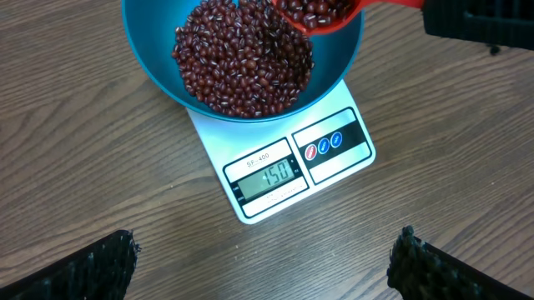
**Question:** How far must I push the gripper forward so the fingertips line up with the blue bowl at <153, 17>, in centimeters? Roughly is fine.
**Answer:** 16 cm.

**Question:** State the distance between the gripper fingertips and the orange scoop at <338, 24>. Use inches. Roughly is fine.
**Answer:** 5 in.

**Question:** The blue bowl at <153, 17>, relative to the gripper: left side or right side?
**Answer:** Left.

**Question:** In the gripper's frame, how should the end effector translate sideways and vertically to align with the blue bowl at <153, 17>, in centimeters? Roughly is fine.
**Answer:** Left: 9 cm and up: 7 cm.

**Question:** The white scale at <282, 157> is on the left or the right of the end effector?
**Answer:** Right.

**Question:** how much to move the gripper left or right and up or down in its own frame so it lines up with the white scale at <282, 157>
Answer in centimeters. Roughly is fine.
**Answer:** Right: 1 cm and down: 5 cm.

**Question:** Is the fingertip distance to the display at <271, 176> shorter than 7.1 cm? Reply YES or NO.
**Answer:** NO.

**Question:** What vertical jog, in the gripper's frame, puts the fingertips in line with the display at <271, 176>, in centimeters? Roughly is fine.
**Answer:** Down: 6 cm.

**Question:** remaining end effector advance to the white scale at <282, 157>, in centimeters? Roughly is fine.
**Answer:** 16 cm.

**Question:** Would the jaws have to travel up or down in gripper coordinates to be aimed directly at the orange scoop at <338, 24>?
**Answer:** Up.

